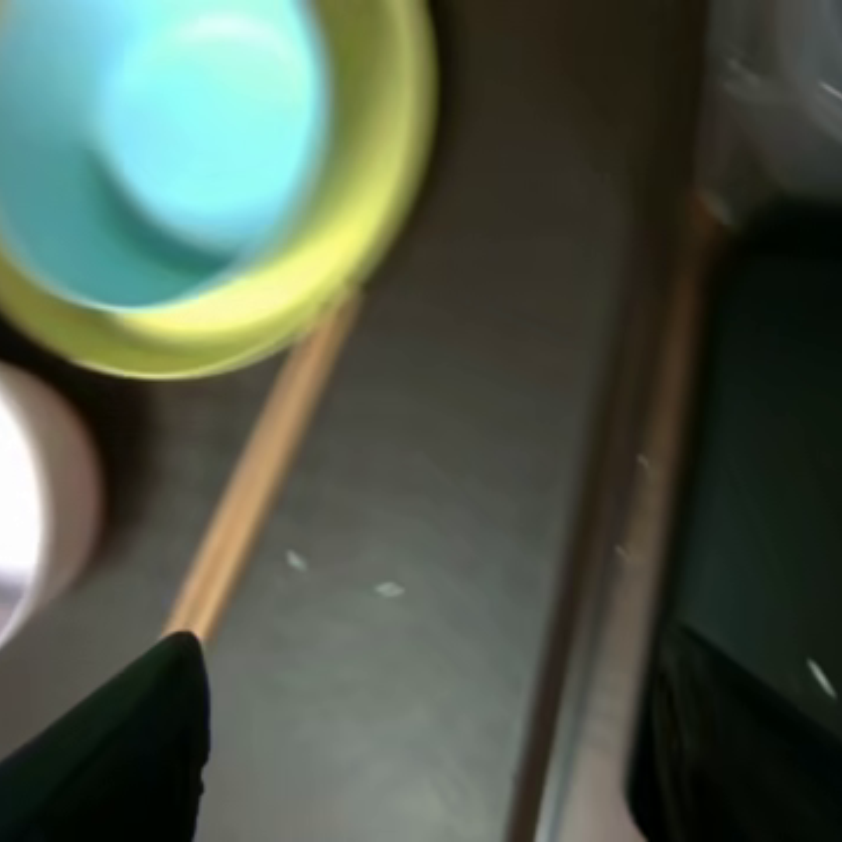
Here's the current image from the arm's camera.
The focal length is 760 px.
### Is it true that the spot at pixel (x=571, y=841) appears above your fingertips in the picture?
No.

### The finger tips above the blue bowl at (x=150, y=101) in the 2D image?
No.

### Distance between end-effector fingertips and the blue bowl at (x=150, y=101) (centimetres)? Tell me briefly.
25.3 centimetres in a straight line.

